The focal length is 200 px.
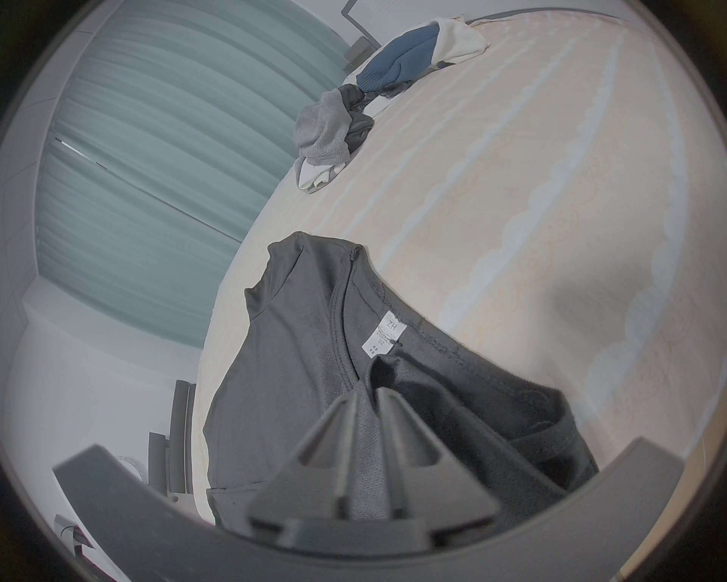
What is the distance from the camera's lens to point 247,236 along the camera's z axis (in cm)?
107.6

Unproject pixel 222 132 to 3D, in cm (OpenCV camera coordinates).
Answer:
(-96.0, -108.5, 91.8)

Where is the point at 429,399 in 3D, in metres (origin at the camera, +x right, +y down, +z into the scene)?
(0.031, 0.050, 0.081)

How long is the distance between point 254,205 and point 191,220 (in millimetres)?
549

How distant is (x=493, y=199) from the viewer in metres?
0.107

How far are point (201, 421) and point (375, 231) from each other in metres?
0.826

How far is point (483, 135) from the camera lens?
0.129 meters

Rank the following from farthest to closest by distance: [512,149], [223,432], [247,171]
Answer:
[247,171] > [223,432] > [512,149]

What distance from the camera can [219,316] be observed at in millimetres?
756

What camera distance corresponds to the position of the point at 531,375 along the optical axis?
66 millimetres

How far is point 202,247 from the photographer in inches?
53.21

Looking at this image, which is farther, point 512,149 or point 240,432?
point 240,432

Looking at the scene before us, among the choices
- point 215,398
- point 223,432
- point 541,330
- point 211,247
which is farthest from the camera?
point 211,247

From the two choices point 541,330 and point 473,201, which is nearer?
point 541,330

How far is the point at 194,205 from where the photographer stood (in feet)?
3.714

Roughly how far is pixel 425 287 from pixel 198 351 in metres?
2.986

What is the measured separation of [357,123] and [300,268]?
309 millimetres

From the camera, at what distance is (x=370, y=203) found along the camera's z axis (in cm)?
20.7

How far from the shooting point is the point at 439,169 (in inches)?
6.01

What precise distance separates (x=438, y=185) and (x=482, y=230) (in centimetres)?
6.6

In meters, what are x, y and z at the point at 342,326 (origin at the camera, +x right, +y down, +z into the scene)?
(-0.017, 0.029, 0.160)

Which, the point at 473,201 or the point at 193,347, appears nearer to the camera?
the point at 473,201

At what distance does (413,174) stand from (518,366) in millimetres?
184
